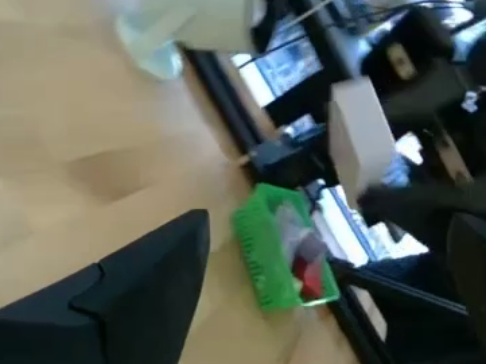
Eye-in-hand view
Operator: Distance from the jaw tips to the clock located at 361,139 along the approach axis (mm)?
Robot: 65 mm
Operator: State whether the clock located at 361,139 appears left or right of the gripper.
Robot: Right
